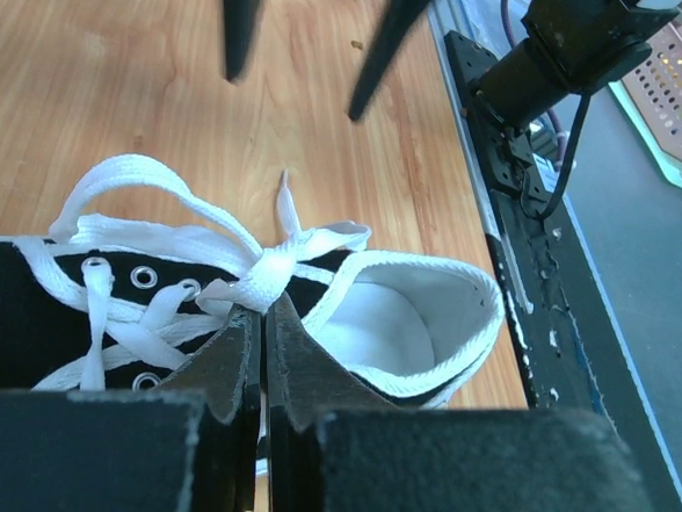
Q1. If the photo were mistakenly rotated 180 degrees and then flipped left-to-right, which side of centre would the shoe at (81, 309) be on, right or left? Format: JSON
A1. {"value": "left"}

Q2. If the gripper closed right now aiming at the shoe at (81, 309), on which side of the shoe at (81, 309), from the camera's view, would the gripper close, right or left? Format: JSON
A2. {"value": "right"}

